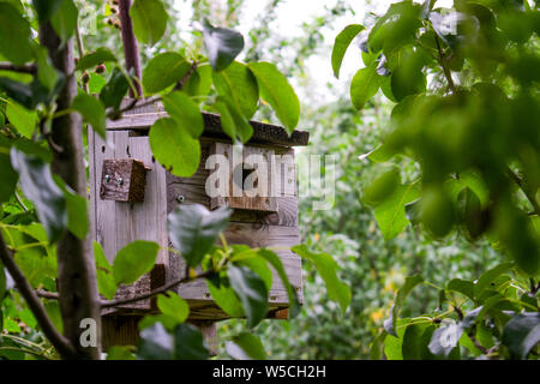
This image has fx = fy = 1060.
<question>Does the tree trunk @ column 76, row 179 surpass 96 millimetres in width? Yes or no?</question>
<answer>No</answer>
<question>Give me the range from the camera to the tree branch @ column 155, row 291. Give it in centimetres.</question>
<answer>Approx. 93.7 centimetres</answer>
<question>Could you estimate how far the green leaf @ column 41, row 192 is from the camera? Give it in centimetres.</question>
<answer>Approx. 86.2 centimetres</answer>
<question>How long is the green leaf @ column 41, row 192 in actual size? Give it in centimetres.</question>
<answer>Approx. 8.1 centimetres</answer>
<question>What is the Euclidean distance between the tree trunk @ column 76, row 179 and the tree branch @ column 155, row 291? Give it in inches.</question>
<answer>Approx. 5.1 inches</answer>
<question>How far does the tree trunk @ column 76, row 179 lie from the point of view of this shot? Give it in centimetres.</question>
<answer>Approx. 96.7 centimetres</answer>
